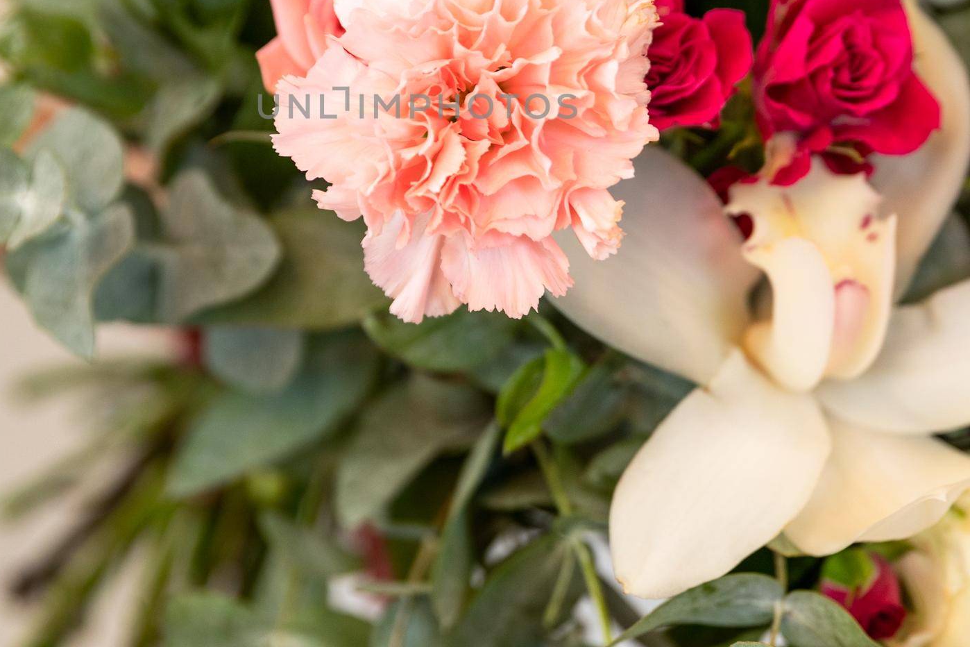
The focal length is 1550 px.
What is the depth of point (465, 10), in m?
0.253
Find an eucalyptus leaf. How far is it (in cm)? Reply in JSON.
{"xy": [275, 416], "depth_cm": 38.4}
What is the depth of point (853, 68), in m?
0.289
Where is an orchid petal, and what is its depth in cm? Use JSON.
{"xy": [716, 482], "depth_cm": 29.5}
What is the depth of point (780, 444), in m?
0.301
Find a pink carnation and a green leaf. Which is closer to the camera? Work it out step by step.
Pink carnation: pixel (473, 114), depth ~ 25.6 cm
Green leaf: pixel (457, 533), depth ~ 34.2 cm
Comparison: 25.6 < 34.2
Closer: pink carnation
